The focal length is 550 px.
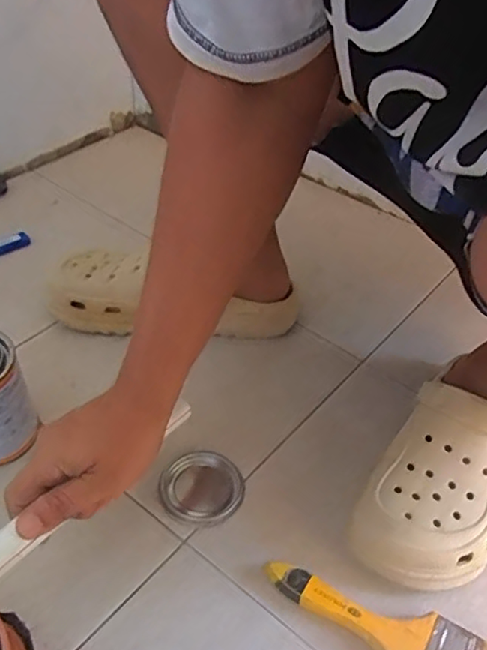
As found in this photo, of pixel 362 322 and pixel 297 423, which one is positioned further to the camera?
pixel 362 322

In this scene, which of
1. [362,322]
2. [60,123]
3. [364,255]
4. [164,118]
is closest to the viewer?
[164,118]

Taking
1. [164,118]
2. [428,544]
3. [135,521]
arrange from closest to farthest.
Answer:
[428,544]
[135,521]
[164,118]

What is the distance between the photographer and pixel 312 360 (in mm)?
628

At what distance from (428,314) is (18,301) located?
49.8 cm

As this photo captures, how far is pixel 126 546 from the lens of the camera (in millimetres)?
438

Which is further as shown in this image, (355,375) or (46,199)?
(46,199)

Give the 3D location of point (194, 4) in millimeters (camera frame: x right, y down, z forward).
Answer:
(-28, -176, 344)

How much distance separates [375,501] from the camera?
0.435 meters

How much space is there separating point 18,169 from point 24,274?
0.786 ft

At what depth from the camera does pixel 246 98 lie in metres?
0.373

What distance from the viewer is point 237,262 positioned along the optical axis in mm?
406

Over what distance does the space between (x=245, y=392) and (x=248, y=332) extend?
76 millimetres

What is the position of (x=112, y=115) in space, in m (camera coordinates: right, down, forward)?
(-0.212, -0.329, 0.958)

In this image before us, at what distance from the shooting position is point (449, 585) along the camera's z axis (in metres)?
0.418

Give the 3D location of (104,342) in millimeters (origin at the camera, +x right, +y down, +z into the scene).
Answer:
(-159, 24, 630)

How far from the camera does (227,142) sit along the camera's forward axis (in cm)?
37.8

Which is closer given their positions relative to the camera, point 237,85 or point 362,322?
point 237,85

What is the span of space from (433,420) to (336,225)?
1.419 ft

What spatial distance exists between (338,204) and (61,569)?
2.118 feet

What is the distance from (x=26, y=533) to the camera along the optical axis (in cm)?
35.5

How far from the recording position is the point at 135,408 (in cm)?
38.8

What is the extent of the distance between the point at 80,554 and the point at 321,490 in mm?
221
